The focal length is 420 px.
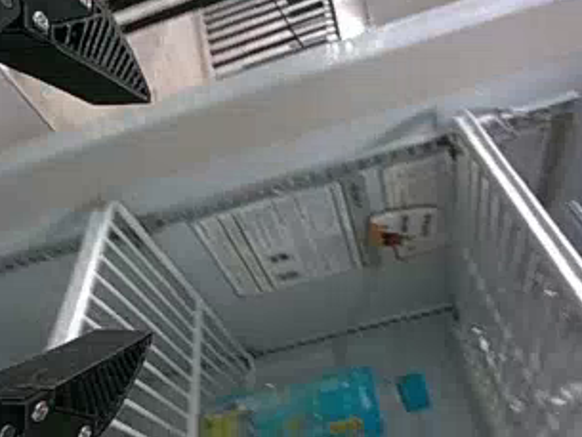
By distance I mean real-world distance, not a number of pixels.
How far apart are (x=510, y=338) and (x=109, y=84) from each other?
341 millimetres

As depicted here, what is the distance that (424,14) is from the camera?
0.289 meters

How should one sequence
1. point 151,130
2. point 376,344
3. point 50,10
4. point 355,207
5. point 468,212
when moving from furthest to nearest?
point 376,344 → point 355,207 → point 468,212 → point 151,130 → point 50,10

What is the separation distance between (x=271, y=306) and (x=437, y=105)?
0.293m

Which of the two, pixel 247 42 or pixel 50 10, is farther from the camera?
pixel 247 42

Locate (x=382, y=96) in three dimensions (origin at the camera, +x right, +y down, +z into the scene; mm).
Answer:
(68, -91, 305)

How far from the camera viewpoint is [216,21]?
4.300 meters

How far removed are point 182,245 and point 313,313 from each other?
0.199 meters

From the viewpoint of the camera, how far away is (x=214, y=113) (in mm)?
304

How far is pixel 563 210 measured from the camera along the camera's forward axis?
0.416m

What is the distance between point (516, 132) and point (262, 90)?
210 millimetres

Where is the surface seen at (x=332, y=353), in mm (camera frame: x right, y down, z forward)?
(57, 182, 559)

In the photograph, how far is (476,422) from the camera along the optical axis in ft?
1.560

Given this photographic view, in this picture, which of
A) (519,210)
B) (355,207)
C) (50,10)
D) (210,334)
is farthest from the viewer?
(210,334)

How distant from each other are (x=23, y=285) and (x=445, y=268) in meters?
0.448

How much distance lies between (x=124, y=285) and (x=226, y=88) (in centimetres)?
16.8

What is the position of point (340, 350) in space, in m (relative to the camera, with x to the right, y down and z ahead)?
(0.067, 0.178, 0.559)

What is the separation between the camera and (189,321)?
1.383 ft

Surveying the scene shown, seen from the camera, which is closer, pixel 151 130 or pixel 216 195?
pixel 151 130

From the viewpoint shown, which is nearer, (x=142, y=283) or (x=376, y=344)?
(x=142, y=283)

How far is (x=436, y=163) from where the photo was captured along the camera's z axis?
0.354 m

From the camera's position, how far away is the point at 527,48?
287 millimetres

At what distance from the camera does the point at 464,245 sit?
1.277 ft
